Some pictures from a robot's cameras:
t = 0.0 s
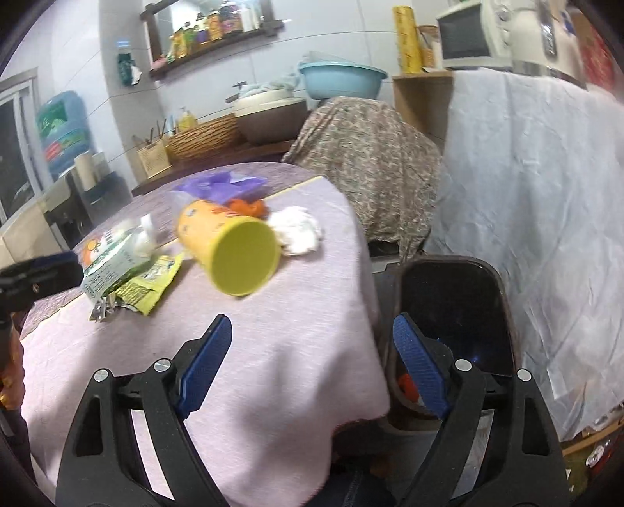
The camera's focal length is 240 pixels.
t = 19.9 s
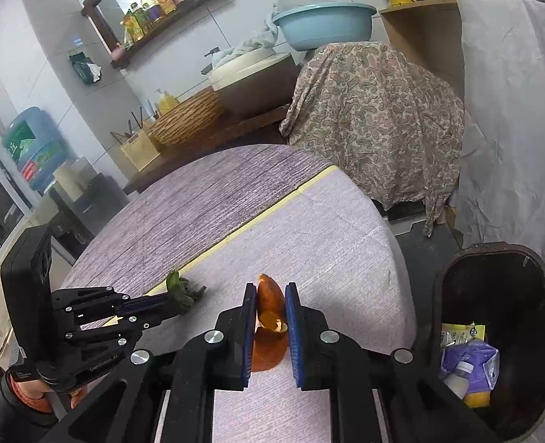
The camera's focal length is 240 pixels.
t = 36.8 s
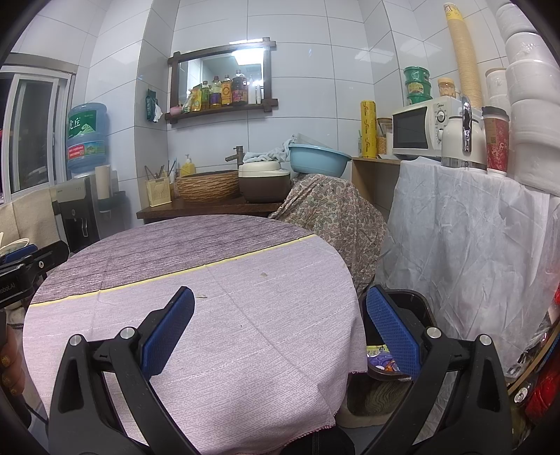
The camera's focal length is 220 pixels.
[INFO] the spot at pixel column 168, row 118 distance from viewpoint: 119 centimeters
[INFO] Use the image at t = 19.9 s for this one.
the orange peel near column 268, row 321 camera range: 12 centimeters
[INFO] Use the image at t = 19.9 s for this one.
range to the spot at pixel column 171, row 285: 20 centimeters
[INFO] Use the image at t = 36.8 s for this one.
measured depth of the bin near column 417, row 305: 51 centimeters
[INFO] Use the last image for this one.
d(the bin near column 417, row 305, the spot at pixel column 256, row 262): 47 centimeters
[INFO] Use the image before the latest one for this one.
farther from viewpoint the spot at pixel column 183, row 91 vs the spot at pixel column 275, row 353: The spot at pixel column 183, row 91
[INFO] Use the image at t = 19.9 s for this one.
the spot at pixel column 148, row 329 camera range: 23 centimeters
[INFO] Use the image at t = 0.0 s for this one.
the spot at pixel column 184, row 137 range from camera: 76 centimeters
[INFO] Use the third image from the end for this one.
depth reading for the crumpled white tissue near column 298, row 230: 23 centimeters
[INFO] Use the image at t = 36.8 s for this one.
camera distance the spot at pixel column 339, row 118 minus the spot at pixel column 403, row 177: 55 centimeters
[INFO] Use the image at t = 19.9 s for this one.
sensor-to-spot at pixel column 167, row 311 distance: 20 centimeters
